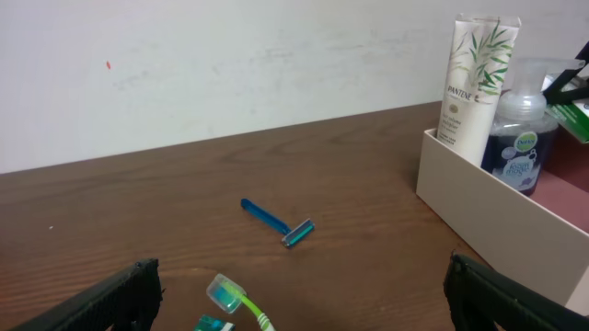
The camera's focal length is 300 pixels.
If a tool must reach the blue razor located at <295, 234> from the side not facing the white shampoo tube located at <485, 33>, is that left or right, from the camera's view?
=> Left
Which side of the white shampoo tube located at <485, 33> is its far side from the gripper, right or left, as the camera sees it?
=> Right
